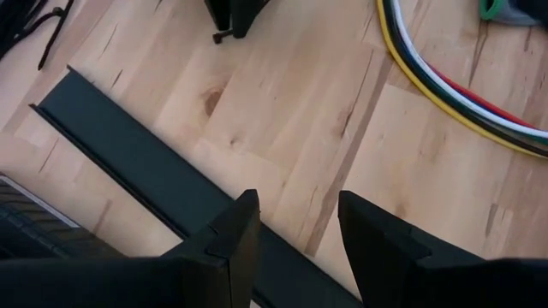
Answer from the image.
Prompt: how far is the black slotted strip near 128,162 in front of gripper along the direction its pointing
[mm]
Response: 130

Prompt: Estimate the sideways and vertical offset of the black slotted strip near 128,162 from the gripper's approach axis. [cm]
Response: 14.0 left, then 3.3 down

